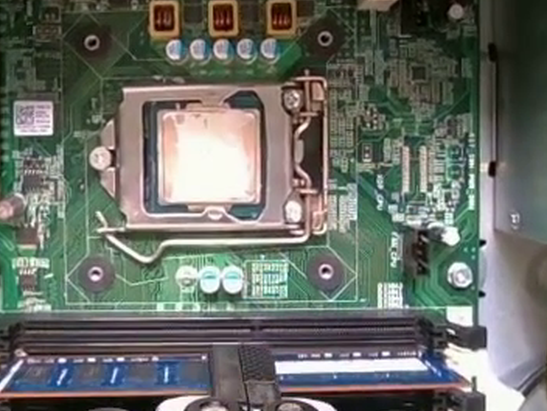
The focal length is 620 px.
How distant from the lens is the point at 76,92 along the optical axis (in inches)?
7.52

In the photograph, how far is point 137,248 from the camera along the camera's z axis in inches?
7.75

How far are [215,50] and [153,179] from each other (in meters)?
0.045

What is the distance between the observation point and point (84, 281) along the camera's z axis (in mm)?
196

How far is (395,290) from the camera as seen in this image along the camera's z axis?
0.685 feet

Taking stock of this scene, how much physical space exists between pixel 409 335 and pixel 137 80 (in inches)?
4.68

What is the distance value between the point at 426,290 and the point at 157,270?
0.088 meters

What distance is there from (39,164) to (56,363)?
0.207 ft

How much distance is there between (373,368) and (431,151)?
7.1 cm

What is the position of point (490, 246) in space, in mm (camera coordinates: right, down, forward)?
(73, 14, 221)

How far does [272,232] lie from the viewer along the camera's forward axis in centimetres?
20.0

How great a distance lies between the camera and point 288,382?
7.05 inches

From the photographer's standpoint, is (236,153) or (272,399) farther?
(236,153)

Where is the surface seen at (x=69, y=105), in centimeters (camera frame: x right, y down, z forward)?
(-6.6, -3.2, 19.1)

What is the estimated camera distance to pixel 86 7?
18.9cm

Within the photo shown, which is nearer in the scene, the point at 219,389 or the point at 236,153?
the point at 219,389

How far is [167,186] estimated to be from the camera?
7.61 inches

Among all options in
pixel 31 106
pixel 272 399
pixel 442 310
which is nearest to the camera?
pixel 272 399

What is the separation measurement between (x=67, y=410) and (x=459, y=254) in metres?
0.131

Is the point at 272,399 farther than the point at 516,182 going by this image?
No

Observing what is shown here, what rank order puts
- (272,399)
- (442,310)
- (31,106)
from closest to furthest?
(272,399), (31,106), (442,310)

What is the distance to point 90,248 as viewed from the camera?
19.6cm

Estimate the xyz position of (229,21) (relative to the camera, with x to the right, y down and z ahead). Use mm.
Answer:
(-14, -58, 191)
